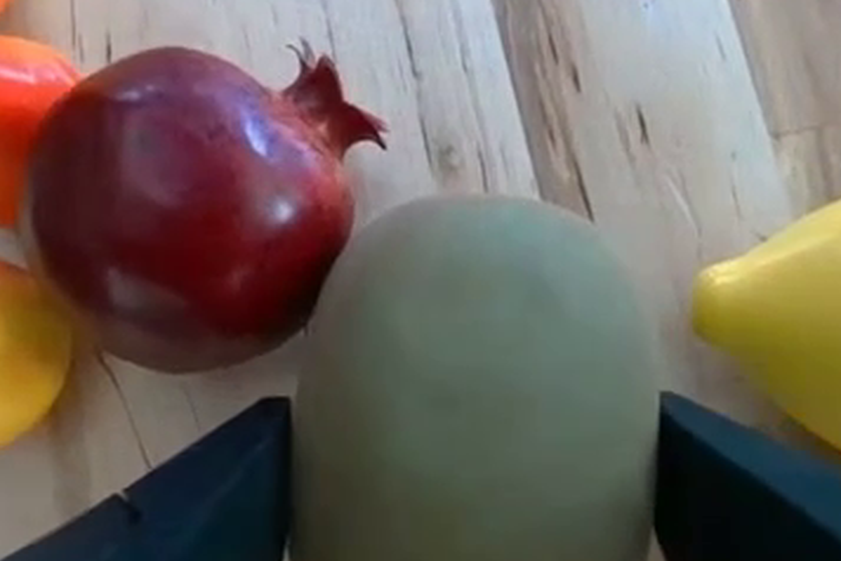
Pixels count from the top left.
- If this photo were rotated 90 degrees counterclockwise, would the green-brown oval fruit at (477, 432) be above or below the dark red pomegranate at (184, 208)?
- above
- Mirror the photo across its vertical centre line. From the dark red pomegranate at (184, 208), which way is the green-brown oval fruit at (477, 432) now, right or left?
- left
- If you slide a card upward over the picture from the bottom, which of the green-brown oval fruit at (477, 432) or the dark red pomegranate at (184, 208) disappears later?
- the dark red pomegranate
